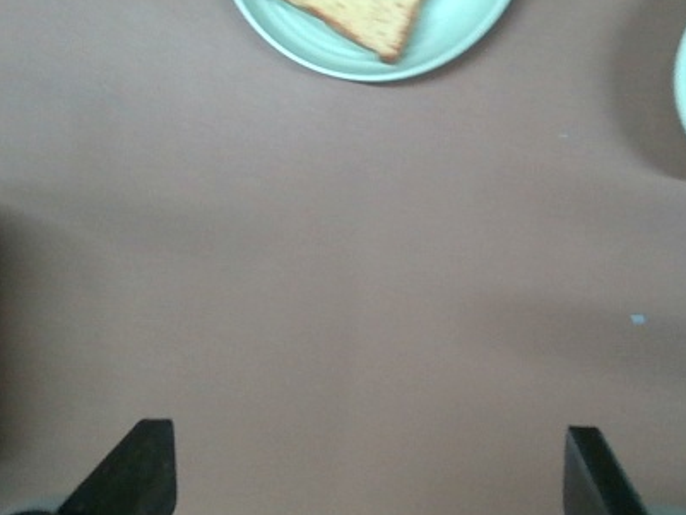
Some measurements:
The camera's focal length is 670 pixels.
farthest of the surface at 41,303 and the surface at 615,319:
The surface at 41,303.
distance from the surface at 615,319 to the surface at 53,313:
408 mm.
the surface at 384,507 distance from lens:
502 mm.
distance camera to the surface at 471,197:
442 mm.
